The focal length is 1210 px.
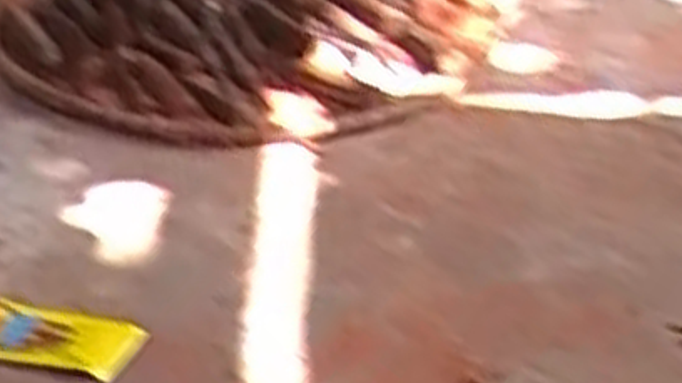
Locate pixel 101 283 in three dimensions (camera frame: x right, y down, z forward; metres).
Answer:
(-0.169, 0.065, 0.850)

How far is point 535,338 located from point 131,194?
33.5cm

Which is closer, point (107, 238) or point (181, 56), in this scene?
point (107, 238)

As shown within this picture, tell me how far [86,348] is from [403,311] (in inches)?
8.68

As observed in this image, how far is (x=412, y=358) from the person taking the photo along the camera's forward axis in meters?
0.803

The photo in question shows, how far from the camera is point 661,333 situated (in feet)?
2.745

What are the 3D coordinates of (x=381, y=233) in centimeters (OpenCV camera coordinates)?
(3.1, 3.1, 91.1)

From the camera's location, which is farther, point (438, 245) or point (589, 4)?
point (589, 4)

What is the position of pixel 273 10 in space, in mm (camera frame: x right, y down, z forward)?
(-64, -171, 1142)

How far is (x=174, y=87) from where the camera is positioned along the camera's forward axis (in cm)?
104.1

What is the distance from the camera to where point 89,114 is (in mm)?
1034

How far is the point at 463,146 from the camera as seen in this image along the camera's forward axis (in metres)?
1.010

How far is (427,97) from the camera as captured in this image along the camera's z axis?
1069 mm

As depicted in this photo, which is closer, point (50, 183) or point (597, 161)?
point (50, 183)

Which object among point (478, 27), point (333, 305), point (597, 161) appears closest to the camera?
point (333, 305)

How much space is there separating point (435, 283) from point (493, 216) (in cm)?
10.7

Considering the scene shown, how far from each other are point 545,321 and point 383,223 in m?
0.153

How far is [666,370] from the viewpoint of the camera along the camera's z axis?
2.611 ft

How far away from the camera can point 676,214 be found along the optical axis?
3.317ft

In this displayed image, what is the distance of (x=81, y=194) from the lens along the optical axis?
933 mm

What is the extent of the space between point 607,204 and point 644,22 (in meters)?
0.411

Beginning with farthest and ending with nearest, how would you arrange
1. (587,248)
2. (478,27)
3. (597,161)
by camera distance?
(478,27) > (597,161) > (587,248)

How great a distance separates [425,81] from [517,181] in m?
0.144
